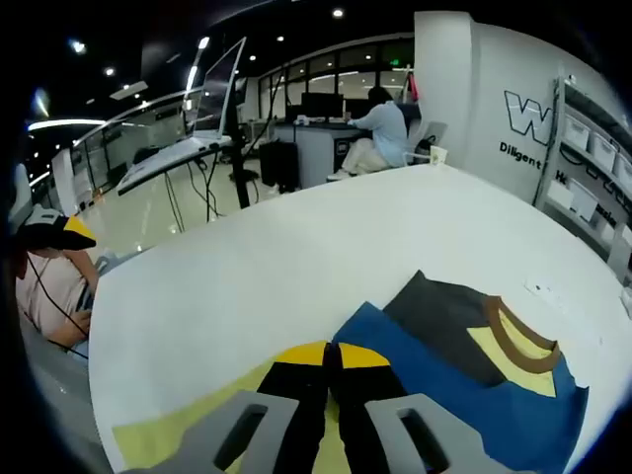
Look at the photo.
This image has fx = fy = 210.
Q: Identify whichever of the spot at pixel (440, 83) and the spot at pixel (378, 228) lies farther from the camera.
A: The spot at pixel (440, 83).
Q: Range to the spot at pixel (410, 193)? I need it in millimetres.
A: 451 mm.
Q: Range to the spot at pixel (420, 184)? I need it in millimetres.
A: 511 mm.
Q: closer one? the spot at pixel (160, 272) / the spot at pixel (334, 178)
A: The spot at pixel (160, 272).
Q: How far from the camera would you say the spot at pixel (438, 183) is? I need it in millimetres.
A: 535 mm.
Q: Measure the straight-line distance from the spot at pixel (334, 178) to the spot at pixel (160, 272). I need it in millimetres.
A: 1862 mm.
